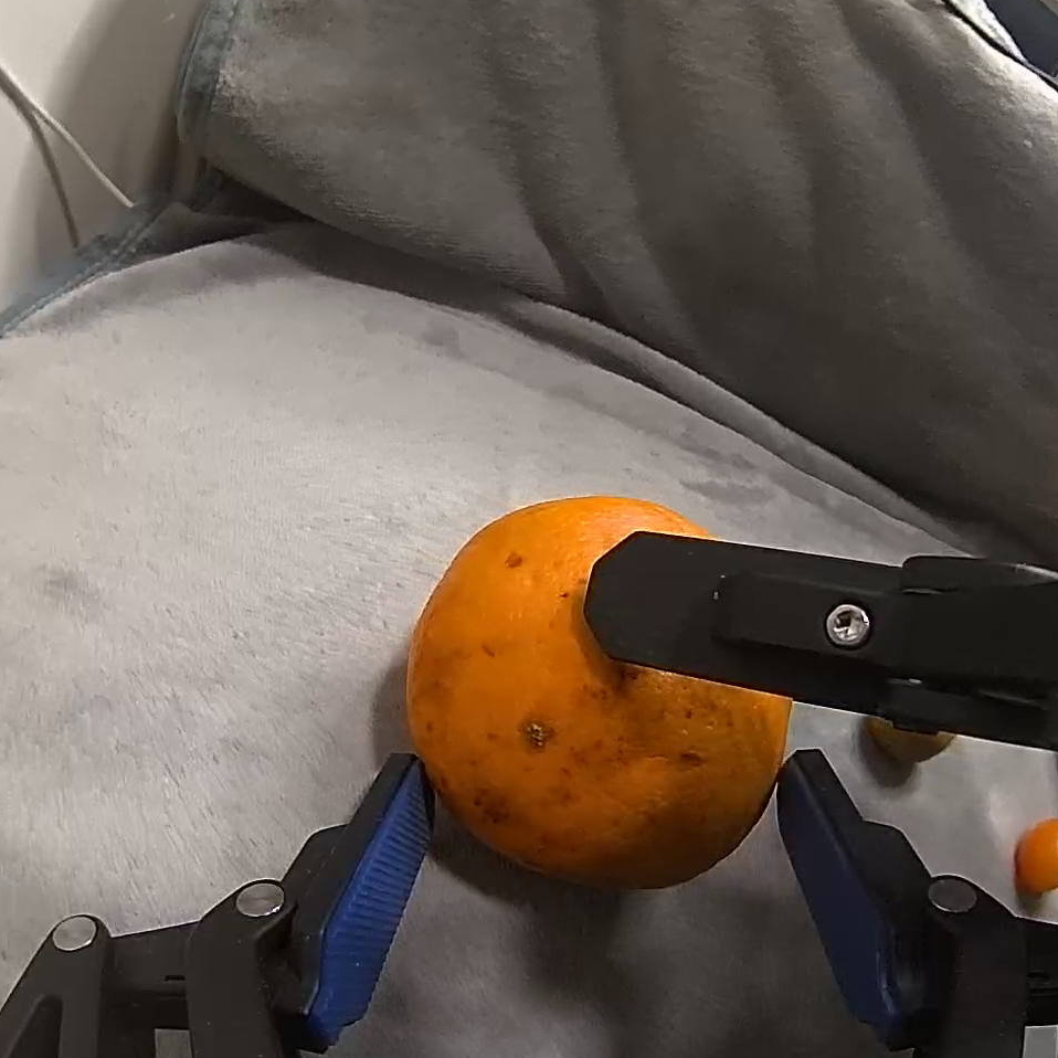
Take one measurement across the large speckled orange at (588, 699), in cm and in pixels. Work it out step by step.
Actual size ≈ 7.1 cm
Opposite edges: (499, 516), (679, 883)
Apparent size = √((679 - 499)² + (883 - 516)²) = 409 px
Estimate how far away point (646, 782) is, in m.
0.098
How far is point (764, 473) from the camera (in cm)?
25.6
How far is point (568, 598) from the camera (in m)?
0.104
